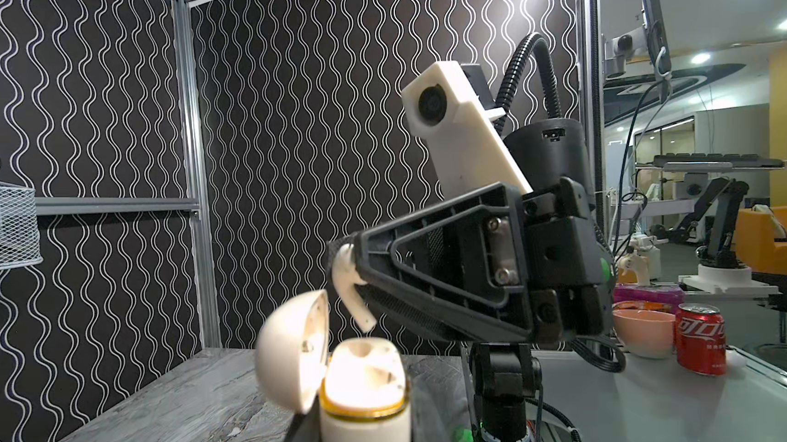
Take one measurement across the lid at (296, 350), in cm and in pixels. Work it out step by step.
Real size ≈ 1.9 cm
Opposite edges: (255, 349), (327, 352)
Size in pixels = sqrt((327 - 255)^2 + (352 - 349)^2) = 72 px
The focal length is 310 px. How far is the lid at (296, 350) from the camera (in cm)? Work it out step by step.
Depth = focal length * real size / size in pixels = 310 * 1.9 / 72 = 8.2 cm
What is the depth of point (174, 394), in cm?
66.1
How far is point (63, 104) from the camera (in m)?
0.620
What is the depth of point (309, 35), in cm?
80.1
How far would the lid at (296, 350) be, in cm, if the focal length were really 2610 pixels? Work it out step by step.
Depth = focal length * real size / size in pixels = 2610 * 1.9 / 72 = 68.9 cm
